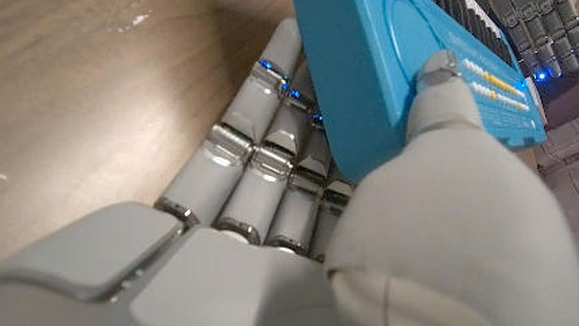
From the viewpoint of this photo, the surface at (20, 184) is 11.3 cm away.
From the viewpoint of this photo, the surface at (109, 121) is 13.5 cm away.
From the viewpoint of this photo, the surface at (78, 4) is 14.5 cm away.
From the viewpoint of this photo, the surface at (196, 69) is 16.8 cm away.
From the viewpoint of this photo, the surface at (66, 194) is 11.9 cm away.
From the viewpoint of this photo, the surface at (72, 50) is 13.7 cm away.
